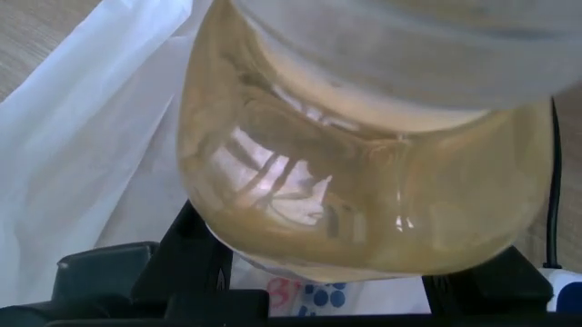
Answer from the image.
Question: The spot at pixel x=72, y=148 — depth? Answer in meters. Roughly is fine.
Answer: That's 0.17 m.

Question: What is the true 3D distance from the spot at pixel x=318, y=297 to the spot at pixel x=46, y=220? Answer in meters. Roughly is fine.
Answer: Around 0.16 m, point to point.

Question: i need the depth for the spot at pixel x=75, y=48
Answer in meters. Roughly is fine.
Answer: 0.18 m from the camera.

